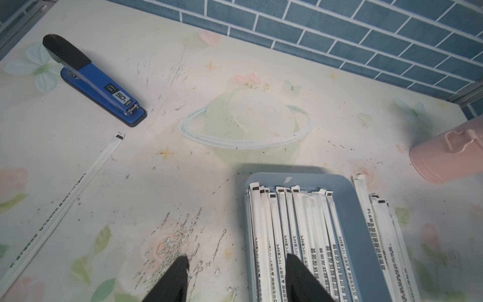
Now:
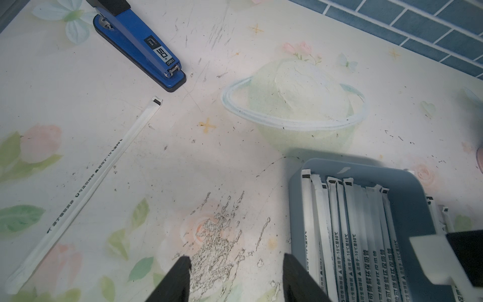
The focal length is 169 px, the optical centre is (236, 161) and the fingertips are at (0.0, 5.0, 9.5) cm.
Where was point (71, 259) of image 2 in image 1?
[34, 290]
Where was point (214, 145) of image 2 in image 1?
[173, 169]
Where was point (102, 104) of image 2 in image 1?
[68, 143]
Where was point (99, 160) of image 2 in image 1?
[63, 194]
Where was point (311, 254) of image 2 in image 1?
[262, 258]
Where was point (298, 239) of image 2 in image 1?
[250, 246]
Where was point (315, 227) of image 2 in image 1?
[264, 233]
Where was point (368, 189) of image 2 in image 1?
[314, 194]
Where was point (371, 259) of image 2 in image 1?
[318, 255]
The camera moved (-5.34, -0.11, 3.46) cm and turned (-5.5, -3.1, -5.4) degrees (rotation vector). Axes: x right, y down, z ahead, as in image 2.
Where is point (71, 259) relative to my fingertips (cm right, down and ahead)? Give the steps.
In image 1: (34, 290)
Lens distortion: small, but non-square pixels can throw off triangulation
Depth ~ 16.9 cm
Right of the camera ~ -16.6 cm
Down from the camera ~ 9.2 cm
Offset = (right, down, depth) - fingertips = (-16.6, 9.2, 16.9) - (0.0, 5.0, 9.5) = (-16.6, 4.2, 7.4) cm
Between the fingers? no
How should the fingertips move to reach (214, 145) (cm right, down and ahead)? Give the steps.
In image 1: (173, 169)
Lens distortion: small
Corrected for the turn = (173, 169) rotated by (5.5, 3.1, 5.4) degrees = (183, 147)
Parallax in x = 183 - 214 = -31 px
Pixels from centre = 183 - 236 = -53 px
Depth = (focal length * move right - pixels from centre * move ahead) / parallax = (169 * (-5.34) - (-53) * 3.46) / (-31) = (-902.46 - (-183.38)) / (-31) = -719.08 / (-31) = 23.2 cm
Right of the camera ~ -2.9 cm
Down from the camera ~ -2.0 cm
Offset = (right, down, depth) - fingertips = (-2.9, -2.0, 23.2) - (0.0, 5.0, 9.5) = (-2.9, -7.0, 13.7) cm
Between the fingers? no
